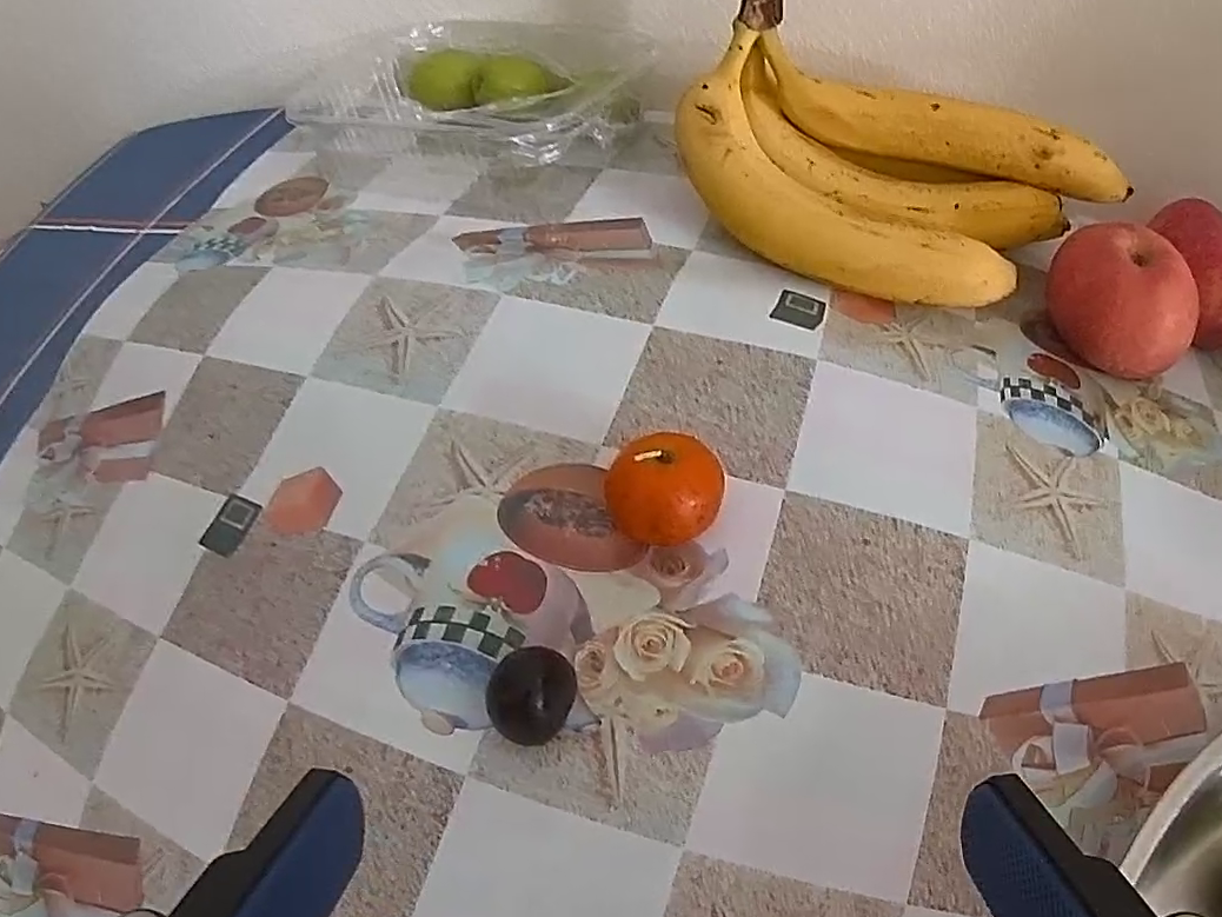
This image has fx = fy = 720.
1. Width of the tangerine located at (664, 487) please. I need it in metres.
0.037 metres
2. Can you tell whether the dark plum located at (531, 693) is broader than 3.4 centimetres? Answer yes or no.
No
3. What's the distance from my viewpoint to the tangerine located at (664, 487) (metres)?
0.210 metres
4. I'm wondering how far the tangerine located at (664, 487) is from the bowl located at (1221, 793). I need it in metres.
0.206 metres
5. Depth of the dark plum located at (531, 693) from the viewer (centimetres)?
18.6 centimetres
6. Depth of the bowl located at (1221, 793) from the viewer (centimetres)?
17.0 centimetres
